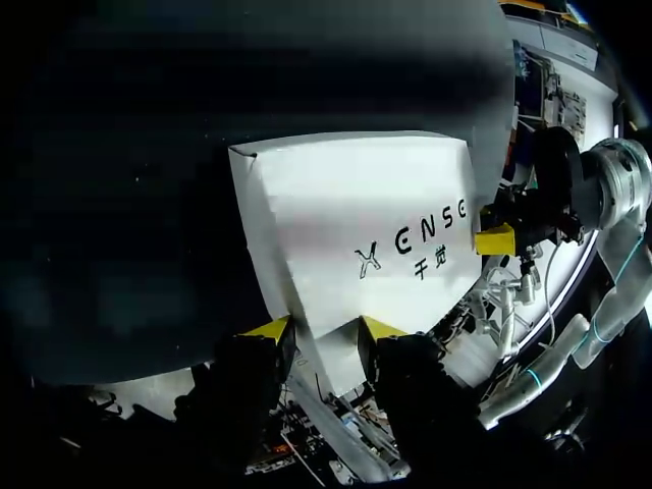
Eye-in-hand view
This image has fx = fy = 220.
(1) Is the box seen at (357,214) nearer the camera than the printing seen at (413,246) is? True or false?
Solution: true
